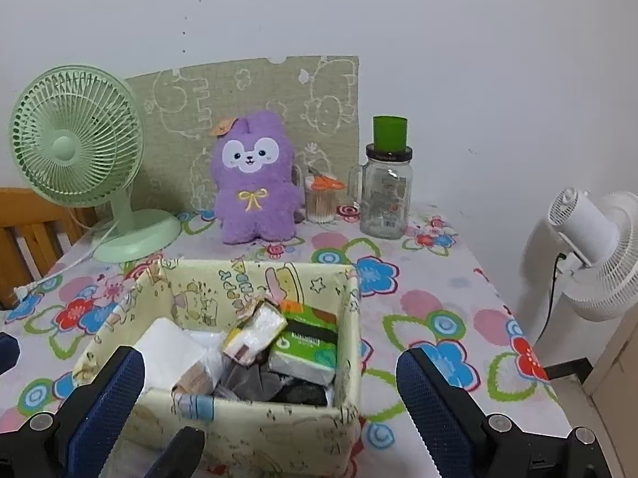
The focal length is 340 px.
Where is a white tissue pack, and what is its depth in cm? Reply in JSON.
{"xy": [176, 358], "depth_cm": 26.6}
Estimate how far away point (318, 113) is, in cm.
55.1
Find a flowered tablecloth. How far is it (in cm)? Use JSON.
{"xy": [433, 322], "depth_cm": 34.8}
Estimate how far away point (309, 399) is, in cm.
23.8
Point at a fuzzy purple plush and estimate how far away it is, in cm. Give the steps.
Location: (253, 181)
Edges: (214, 183), (292, 173)
Size in the image = √((292 - 214)² + (183 - 173)²) = 79 px
True size ≈ 12.4 cm
Depth = focal length · true size / size in the image = 340 · 12.4 / 79 = 53.4 cm
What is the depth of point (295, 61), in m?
0.506
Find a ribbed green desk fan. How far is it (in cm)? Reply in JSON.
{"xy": [79, 139], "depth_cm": 37.5}
